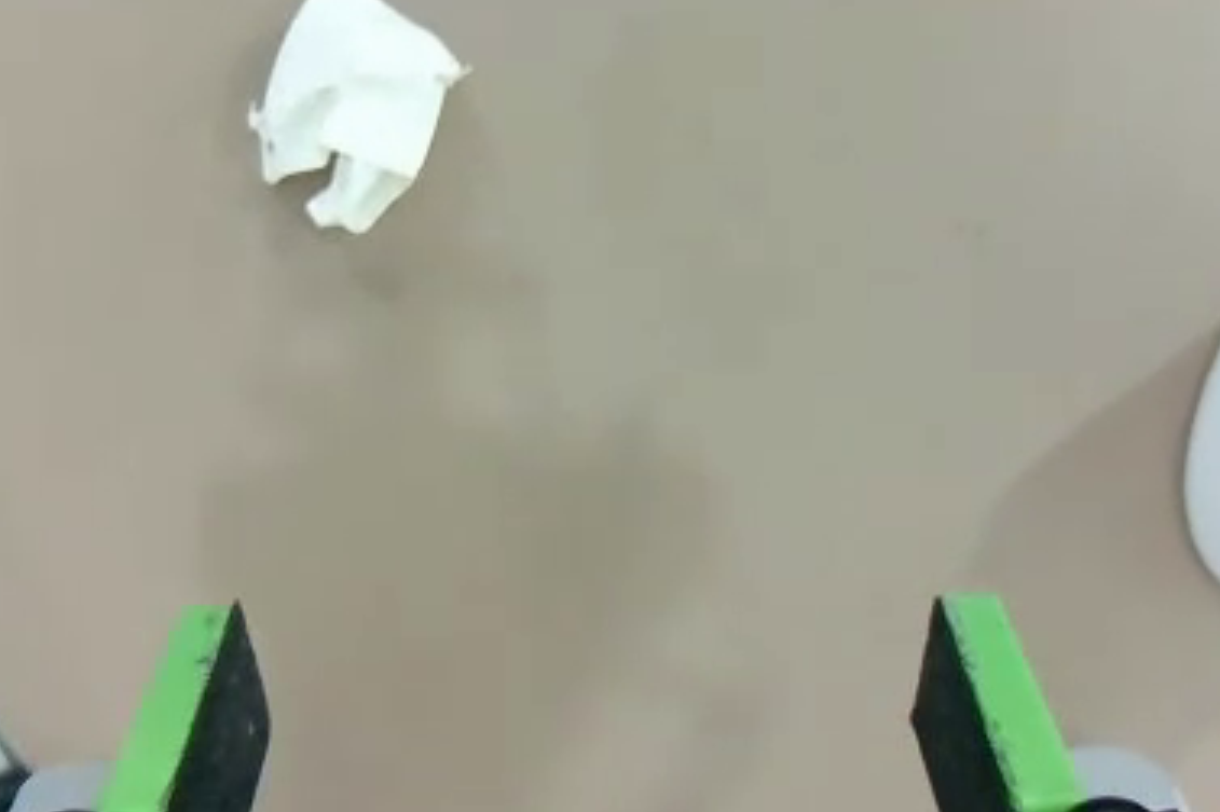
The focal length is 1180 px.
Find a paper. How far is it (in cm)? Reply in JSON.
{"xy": [354, 98], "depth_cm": 35.1}
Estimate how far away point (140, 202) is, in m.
0.371
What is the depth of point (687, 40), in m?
0.406
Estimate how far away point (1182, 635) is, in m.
0.423
